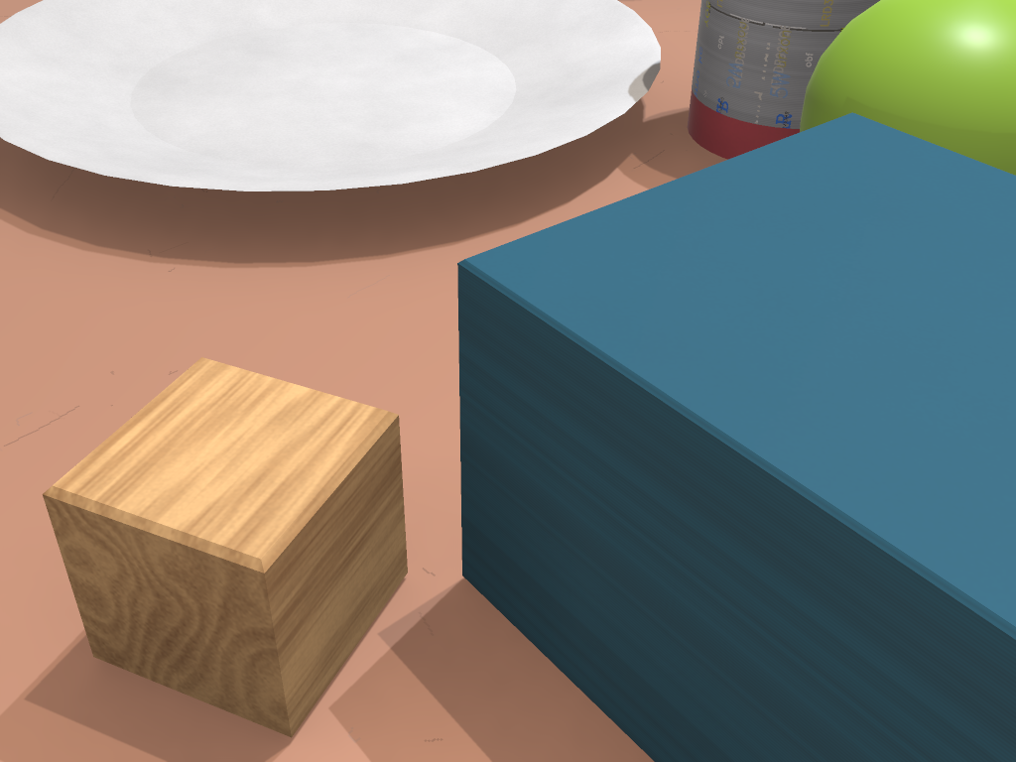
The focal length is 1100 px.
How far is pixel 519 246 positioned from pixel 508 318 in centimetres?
1.5

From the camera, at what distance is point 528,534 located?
0.631ft

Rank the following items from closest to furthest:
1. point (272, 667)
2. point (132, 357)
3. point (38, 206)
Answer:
1. point (272, 667)
2. point (132, 357)
3. point (38, 206)

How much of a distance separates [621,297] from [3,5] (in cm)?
44.6

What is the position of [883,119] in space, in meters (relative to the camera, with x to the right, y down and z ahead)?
(0.097, -0.068, 0.285)

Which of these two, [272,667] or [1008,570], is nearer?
[1008,570]

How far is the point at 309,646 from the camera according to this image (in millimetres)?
186

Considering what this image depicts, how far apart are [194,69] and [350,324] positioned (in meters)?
0.192

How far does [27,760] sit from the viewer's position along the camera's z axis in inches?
7.31

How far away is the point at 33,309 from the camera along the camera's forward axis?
0.980 feet

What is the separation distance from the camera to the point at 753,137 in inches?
14.64

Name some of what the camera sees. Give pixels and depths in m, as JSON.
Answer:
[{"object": "cube", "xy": [236, 539], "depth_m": 0.169}]

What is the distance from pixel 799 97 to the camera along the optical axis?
0.360 m

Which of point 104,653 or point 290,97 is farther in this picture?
point 290,97

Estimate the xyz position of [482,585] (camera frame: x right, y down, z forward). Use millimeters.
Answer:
(-5, 40, 215)

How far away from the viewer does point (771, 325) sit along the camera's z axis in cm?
16.3

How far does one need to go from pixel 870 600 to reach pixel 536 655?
87 mm

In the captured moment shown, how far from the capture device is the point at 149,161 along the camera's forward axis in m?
0.345
